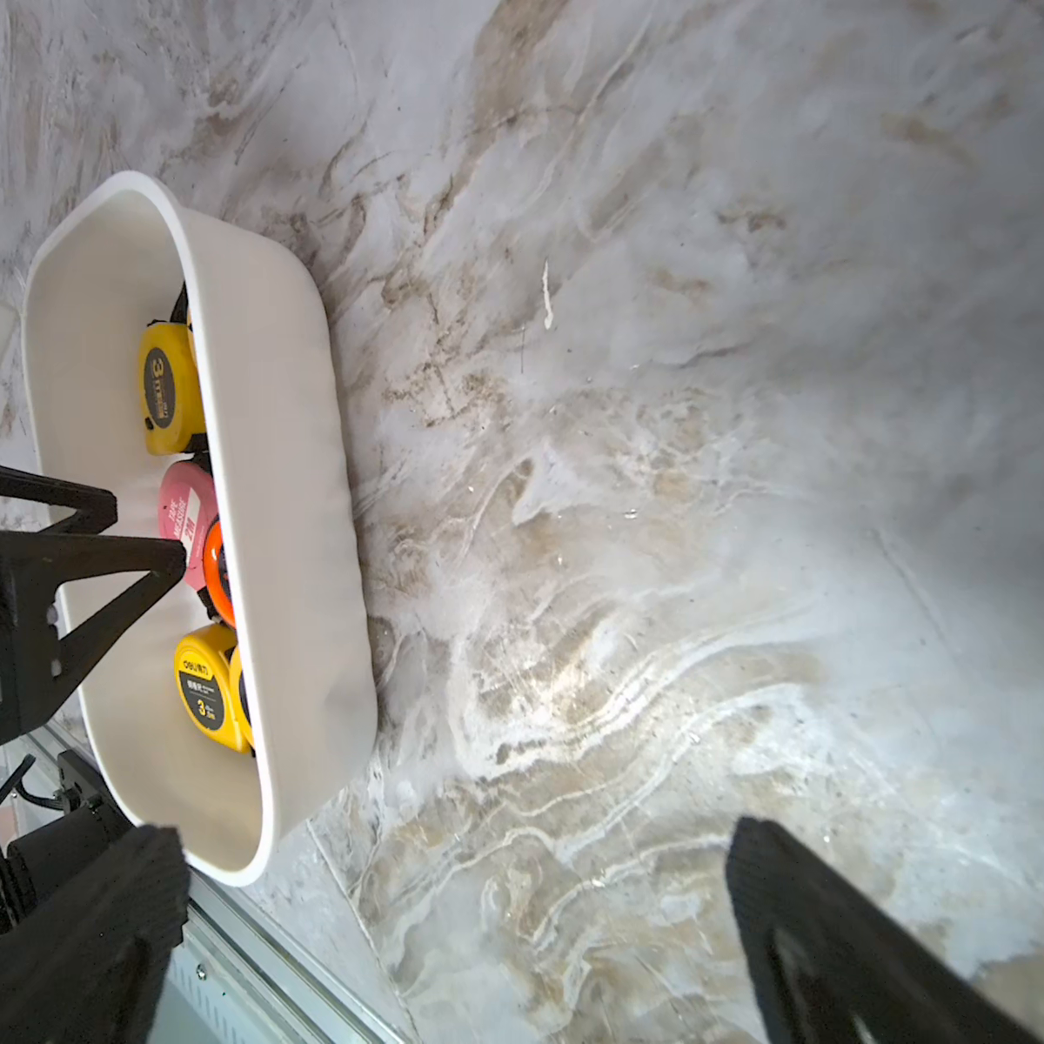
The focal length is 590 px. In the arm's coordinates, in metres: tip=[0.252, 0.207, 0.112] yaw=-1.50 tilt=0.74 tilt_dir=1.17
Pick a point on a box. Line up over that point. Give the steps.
Box: pixel (271, 453)
Going straight down, the gripper lands at: (676, 665)
Error right in the picture ≈ -0.122 m
Error up in the picture ≈ 0.055 m
Picture right, in the arm's axes = (cos(yaw), sin(yaw)) = (cos(-1.50), sin(-1.50)) = (0.071, -0.997)
Picture up, in the arm's axes = (-sin(yaw), cos(yaw)) = (0.997, 0.071)
Move = error right * picture right + error up * picture up = -0.122 * (0.071, -0.997) + 0.055 * (0.997, 0.071) = (0.046, 0.126) m
Goal = tip + move = (0.252, 0.207) + (0.046, 0.126) = (0.298, 0.333) m
Distance to move = sqrt(0.046^2 + 0.126^2) = 0.134 m
Already lined up (within 0.02 m)? 0.134 >= 0.02, so no
